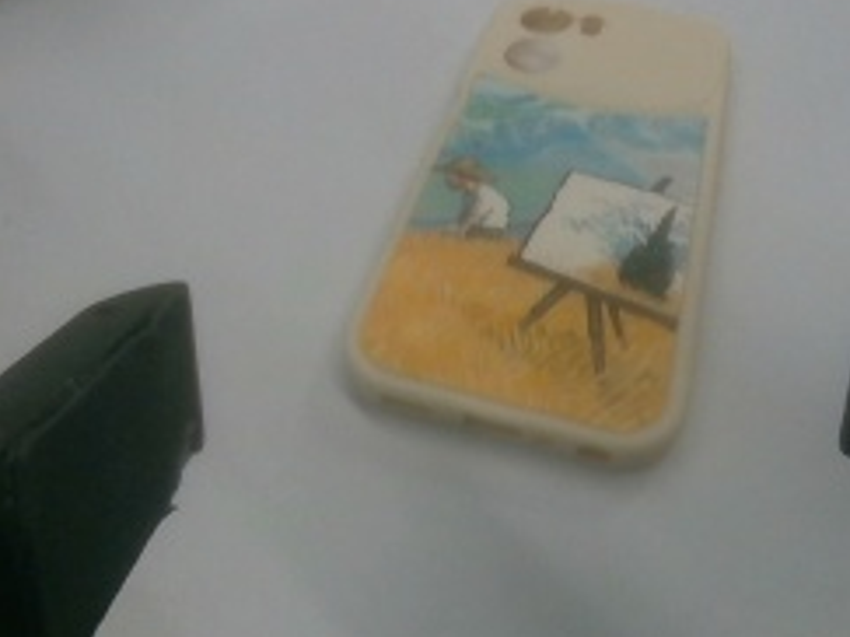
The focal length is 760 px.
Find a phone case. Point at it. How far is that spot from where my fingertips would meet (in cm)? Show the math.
Where the fingertips would meet: at (510, 310), depth ≈ 11.2 cm
Phone case: at (526, 337), depth ≈ 17.6 cm
Ahead = object depth − fingertip depth = 17.6 − 11.2 = 6.4 cm
Right of the fingertips ≈ 0.9 cm
Down from the fingertips ≈ 1.0 cm
Total distance = √(ahead² + right² + down²) = √(6.4² + 0.9² + 1.0²) = 6.5 cm
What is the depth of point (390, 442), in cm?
17.4
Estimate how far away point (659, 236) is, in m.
0.20
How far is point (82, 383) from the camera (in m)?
0.07
